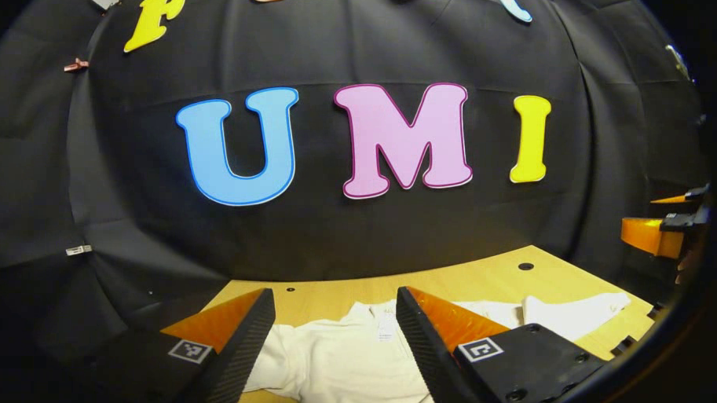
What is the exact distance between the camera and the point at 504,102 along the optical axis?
58.0 centimetres

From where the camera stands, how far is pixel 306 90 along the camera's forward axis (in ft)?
1.767

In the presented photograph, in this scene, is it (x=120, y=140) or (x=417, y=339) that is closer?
(x=417, y=339)

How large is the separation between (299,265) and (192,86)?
653 millimetres

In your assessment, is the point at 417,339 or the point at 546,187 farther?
the point at 546,187

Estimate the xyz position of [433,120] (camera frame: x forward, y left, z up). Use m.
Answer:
(0.577, -0.192, 0.223)

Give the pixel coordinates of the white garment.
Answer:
(350, 378)

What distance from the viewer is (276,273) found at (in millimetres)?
725

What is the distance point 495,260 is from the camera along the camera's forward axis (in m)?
0.711

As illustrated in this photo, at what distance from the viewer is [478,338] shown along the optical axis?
0.082 metres

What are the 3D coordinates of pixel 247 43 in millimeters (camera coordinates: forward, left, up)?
(484, 280, 463)

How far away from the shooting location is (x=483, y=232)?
0.706m

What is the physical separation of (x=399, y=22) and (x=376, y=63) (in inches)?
7.16

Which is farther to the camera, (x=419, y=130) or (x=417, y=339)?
(x=419, y=130)

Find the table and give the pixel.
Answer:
[335, 291]

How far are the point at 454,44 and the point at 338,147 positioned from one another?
470 millimetres

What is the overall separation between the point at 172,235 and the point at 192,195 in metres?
0.181

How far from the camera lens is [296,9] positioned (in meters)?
0.482

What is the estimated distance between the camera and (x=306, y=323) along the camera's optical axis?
536 mm
